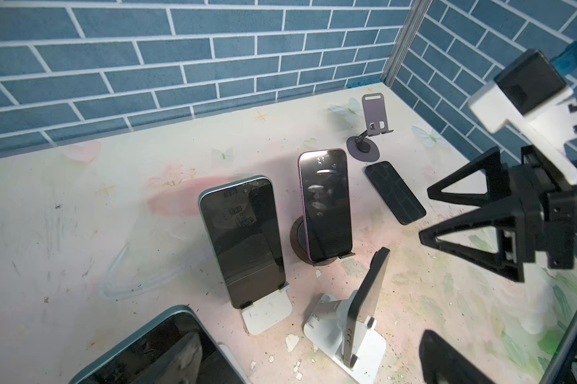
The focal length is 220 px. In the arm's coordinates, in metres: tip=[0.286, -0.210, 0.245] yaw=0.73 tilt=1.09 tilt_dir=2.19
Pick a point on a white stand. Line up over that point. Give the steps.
White stand: pixel (271, 309)
Spot straight below the gripper: (271, 359)
Offset right in the image ≈ -0.005 m
Offset up in the image ≈ 0.056 m
Image right, in the arm's axes = (cos(yaw), sin(yaw)) = (cos(0.73), sin(0.73)) = (0.745, 0.667)
Image up, in the arm's axes = (-sin(yaw), cos(yaw)) = (-0.667, 0.745)
Move = offset right × image right + offset up × image up = -0.005 × (0.745, 0.667) + 0.056 × (-0.667, 0.745) = (-0.041, 0.038) m
Goal = tip + move = (0.286, -0.210) + (-0.041, 0.038) = (0.245, -0.172) m
Distance to move = √((-0.041)² + 0.038²) = 0.056 m
Already lined up (within 0.02 m)? 0.056 ≥ 0.02, so no
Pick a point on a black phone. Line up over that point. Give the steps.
Black phone: pixel (406, 207)
Spot straight below the gripper: (271, 359)
Offset right in the image ≈ 0.252 m
Offset up in the image ≈ 0.248 m
Image right, in the arm's axes = (cos(yaw), sin(yaw)) = (cos(0.73), sin(0.73)) = (0.745, 0.667)
Image up, in the arm's axes = (-sin(yaw), cos(yaw)) = (-0.667, 0.745)
Move = offset right × image right + offset up × image up = 0.252 × (0.745, 0.667) + 0.248 × (-0.667, 0.745) = (0.022, 0.353) m
Goal = tip + move = (0.286, -0.210) + (0.022, 0.353) = (0.308, 0.143) m
Distance to move = √(0.022² + 0.353²) = 0.354 m
Already lined up (within 0.02 m)? 0.354 ≥ 0.02, so no
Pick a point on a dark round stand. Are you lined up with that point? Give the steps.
Dark round stand: pixel (298, 233)
Spot straight below the gripper: (271, 359)
Offset right in the image ≈ 0.028 m
Offset up in the image ≈ 0.167 m
Image right, in the arm's axes = (cos(yaw), sin(yaw)) = (cos(0.73), sin(0.73)) = (0.745, 0.667)
Image up, in the arm's axes = (-sin(yaw), cos(yaw)) = (-0.667, 0.745)
Move = offset right × image right + offset up × image up = 0.028 × (0.745, 0.667) + 0.167 × (-0.667, 0.745) = (-0.091, 0.143) m
Goal = tip + move = (0.286, -0.210) + (-0.091, 0.143) = (0.195, -0.067) m
Distance to move = √((-0.091)² + 0.143²) = 0.169 m
Lined up (within 0.02 m)? 0.169 ≥ 0.02, so no
